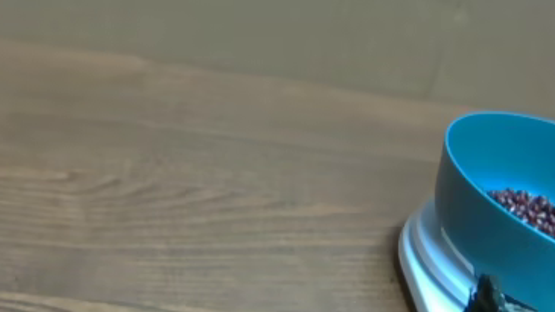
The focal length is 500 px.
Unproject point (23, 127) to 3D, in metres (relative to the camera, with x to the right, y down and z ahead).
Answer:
(-0.222, -0.025, 0.413)

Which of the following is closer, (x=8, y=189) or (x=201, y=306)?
(x=201, y=306)

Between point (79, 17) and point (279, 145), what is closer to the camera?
point (279, 145)

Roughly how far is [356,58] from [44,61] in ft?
1.220

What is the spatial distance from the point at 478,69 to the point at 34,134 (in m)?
0.536

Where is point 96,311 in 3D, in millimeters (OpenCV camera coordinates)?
(-105, 89, 280)

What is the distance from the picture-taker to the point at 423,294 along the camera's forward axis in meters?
0.326

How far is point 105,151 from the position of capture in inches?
16.15

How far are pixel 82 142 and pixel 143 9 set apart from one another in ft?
0.715

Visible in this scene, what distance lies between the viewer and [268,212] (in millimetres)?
392

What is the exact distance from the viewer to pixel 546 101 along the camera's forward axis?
0.692 meters

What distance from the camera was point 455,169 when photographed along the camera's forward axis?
1.005 ft

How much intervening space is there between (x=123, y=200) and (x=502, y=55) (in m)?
0.516

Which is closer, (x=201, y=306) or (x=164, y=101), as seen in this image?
(x=201, y=306)

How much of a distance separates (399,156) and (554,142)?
154 millimetres

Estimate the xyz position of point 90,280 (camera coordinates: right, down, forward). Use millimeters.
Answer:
(-115, 77, 297)

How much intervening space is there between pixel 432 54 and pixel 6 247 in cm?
52.9

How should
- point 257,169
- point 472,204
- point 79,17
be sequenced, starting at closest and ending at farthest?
point 472,204
point 257,169
point 79,17

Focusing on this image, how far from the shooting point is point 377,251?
381mm

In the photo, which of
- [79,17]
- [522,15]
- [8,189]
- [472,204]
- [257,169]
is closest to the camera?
[472,204]

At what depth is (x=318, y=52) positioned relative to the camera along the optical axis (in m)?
0.618

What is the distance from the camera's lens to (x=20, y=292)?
0.911 ft

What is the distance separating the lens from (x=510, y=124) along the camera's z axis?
386 millimetres
